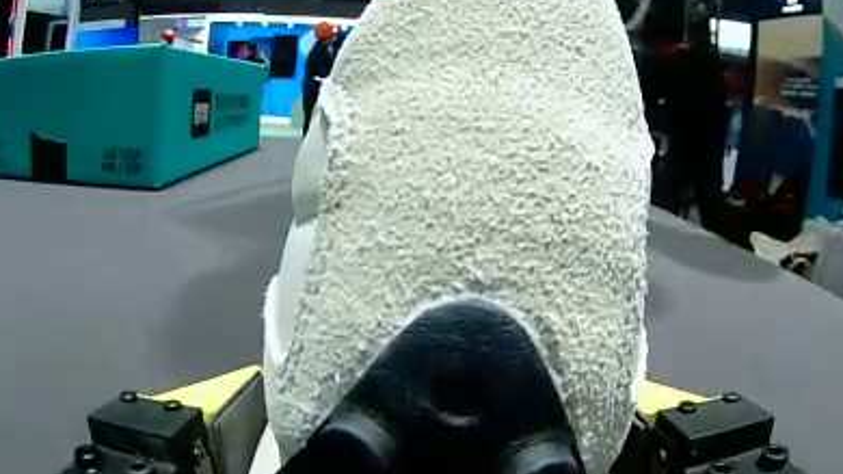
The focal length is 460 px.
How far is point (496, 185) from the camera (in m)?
0.070
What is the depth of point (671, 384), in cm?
17.0
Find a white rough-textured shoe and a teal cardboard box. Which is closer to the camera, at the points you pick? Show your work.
White rough-textured shoe: pixel (476, 159), depth ≈ 7.1 cm
Teal cardboard box: pixel (145, 115), depth ≈ 35.8 cm
Depths: 7.1 < 35.8
Closer to the camera: white rough-textured shoe
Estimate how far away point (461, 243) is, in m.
0.069
